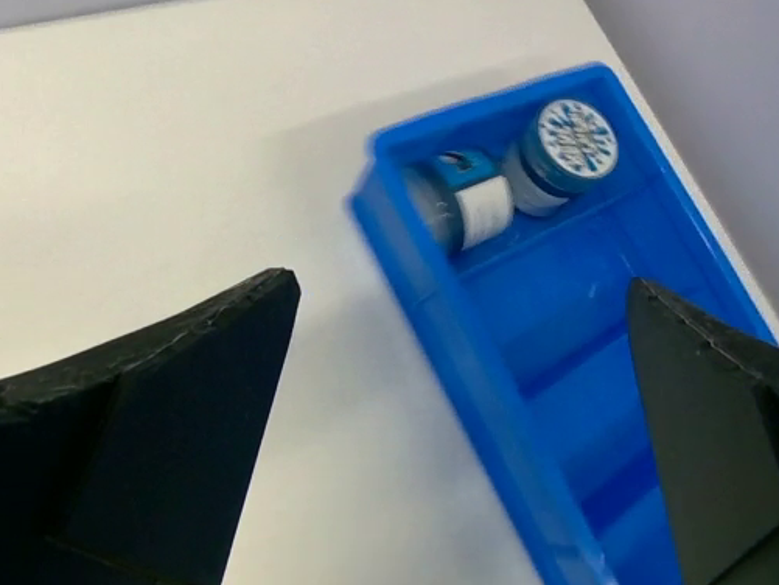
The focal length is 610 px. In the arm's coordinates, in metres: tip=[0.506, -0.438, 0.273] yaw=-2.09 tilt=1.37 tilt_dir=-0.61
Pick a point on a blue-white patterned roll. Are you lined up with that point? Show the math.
Blue-white patterned roll: at (566, 151)
Spot straight below the gripper: (296, 423)
Gap right in the image ≈ 0.137 m
Gap up in the image ≈ 0.171 m
Image right, in the arm's axes = (cos(yaw), sin(yaw)) = (cos(-2.09), sin(-2.09)) = (-0.496, -0.868)
Image up, in the arm's axes = (-sin(yaw), cos(yaw)) = (0.868, -0.496)
Move = gap right × image right + gap up × image up = 0.137 × (-0.496, -0.868) + 0.171 × (0.868, -0.496) = (0.080, -0.204) m
Goal = tip + move = (0.506, -0.438) + (0.080, -0.204) = (0.586, -0.642) m
Distance to move = √(0.080² + (-0.204)²) = 0.219 m
Lined up (within 0.02 m)? 0.219 ≥ 0.02, so no
